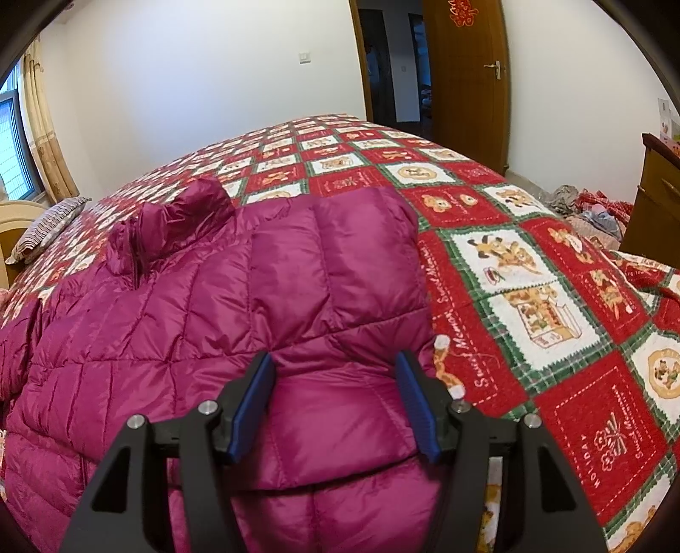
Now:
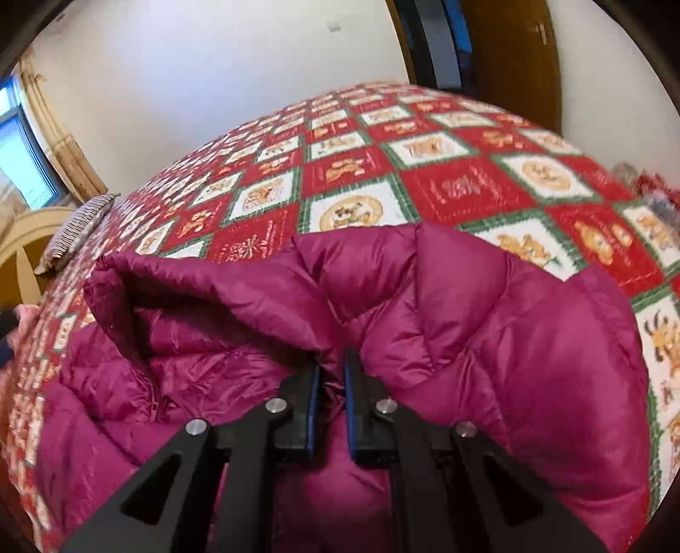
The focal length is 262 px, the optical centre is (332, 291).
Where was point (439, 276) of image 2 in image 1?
[297, 209]
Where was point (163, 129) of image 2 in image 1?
[136, 142]
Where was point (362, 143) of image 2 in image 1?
[294, 161]
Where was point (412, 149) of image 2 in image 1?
[325, 164]
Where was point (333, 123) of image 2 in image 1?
[279, 148]
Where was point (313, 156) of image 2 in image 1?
[258, 170]
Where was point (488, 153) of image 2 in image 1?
[377, 163]
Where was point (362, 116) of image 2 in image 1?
[302, 143]
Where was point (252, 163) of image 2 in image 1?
[213, 175]
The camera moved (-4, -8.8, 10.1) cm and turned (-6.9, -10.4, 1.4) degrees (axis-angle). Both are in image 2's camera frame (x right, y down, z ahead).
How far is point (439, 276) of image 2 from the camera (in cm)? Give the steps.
Same point in image 1: (297, 209)
Lens distortion: too large to triangulate
Depth by eye: about 10.6 cm
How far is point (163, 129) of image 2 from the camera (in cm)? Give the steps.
Same point in image 1: (136, 142)
Lens distortion: too large to triangulate
Depth by eye: about 135.9 cm
